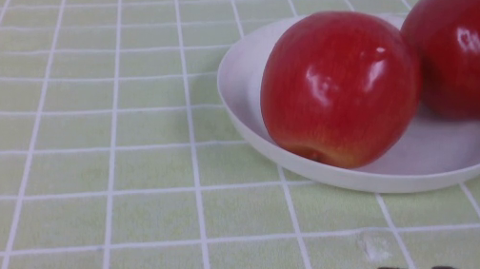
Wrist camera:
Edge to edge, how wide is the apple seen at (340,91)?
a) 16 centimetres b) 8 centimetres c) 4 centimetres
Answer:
b
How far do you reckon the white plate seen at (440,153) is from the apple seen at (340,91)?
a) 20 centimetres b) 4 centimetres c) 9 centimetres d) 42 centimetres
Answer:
c
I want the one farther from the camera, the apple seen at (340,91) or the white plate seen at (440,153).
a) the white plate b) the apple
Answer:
a
